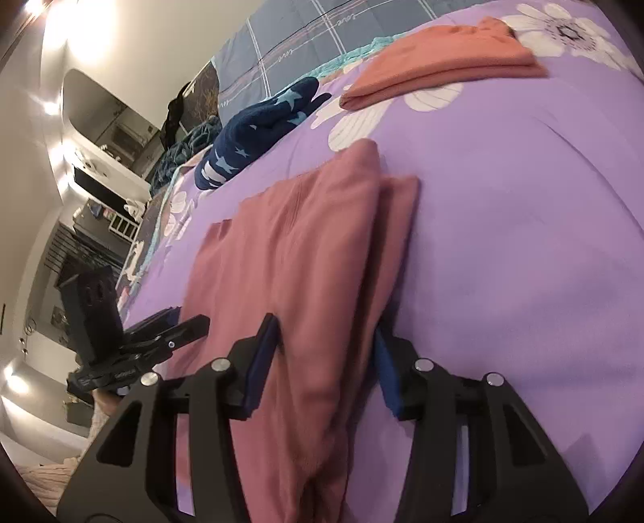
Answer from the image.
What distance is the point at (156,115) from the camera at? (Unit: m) Roughly 1.338 metres.
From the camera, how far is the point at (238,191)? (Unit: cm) Roughly 30.8 centimetres.
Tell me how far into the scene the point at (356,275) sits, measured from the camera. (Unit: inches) Roughly 3.9 inches.
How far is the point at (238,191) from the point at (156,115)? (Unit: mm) Roughly 1833 millimetres.
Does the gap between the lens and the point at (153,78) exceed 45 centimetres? Yes.
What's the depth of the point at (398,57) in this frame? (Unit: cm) Roughly 21.1 centimetres.
